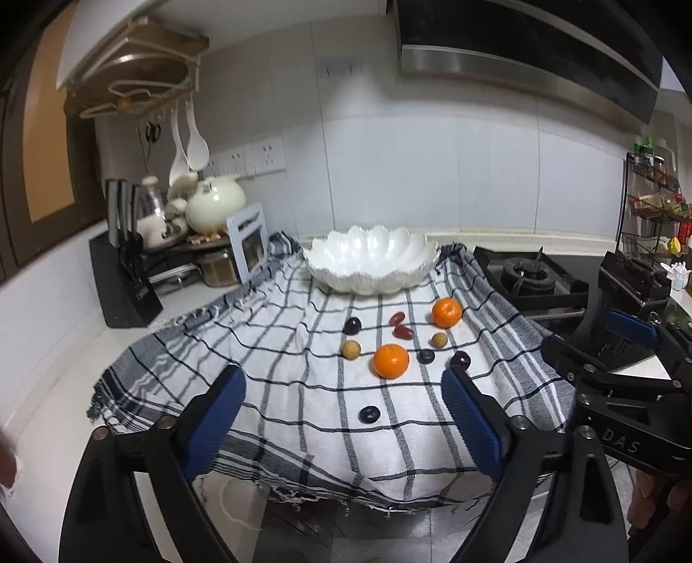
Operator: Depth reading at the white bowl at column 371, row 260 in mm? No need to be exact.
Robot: Around 631 mm.
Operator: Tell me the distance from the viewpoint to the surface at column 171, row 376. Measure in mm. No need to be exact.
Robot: About 342 mm.
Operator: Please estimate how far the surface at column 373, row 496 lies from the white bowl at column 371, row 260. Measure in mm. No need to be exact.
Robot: That's roughly 512 mm.
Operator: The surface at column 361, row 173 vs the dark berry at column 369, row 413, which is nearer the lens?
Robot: The dark berry at column 369, row 413, I think.
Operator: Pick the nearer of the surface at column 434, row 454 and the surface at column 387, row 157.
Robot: Pretty sure it's the surface at column 434, row 454.
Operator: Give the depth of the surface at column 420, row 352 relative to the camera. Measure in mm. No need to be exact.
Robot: It's about 342 mm away.
